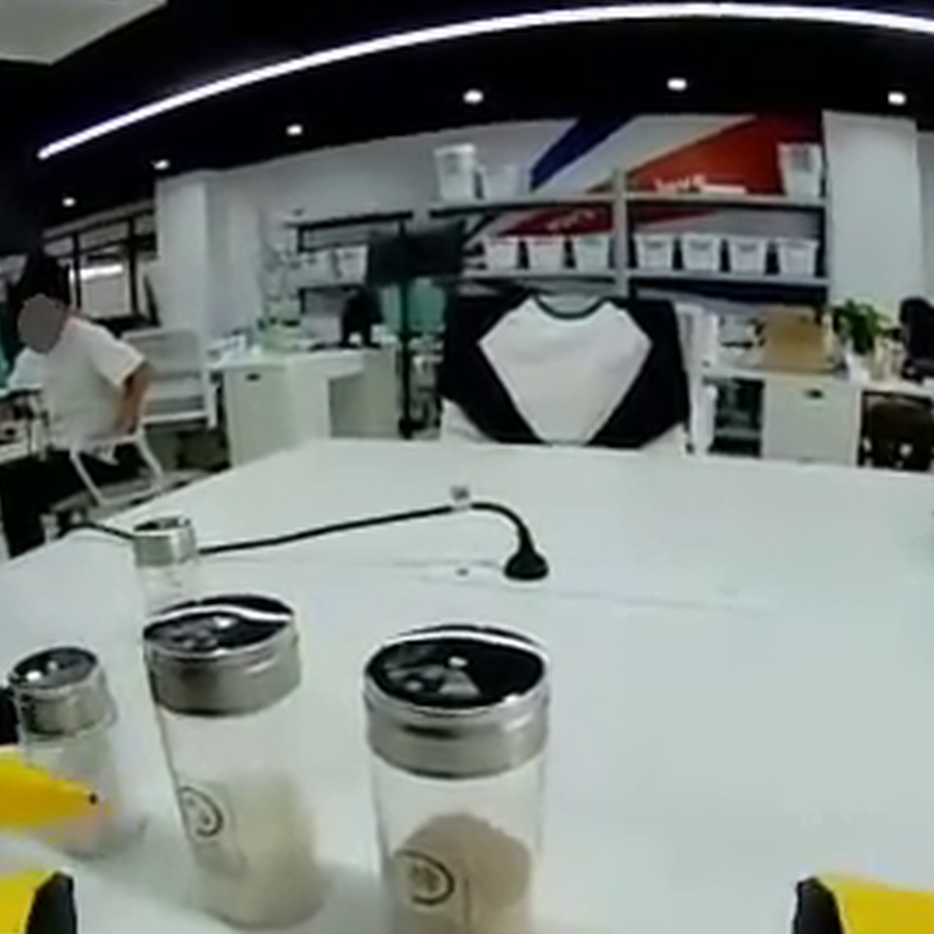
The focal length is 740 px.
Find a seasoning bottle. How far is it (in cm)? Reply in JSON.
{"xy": [218, 652], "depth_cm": 22.4}
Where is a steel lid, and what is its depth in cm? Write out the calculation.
Position in the image: (453, 694)
Edges: (365, 703), (547, 703)
Size in pixels = 547 - 365 = 182 px
True size ≈ 4.9 cm
Distance from the camera = focal length × true size / size in pixels = 740 × 4.9 / 182 = 19.9 cm
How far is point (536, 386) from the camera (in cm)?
133.5
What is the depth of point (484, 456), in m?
1.106
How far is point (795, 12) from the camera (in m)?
2.521
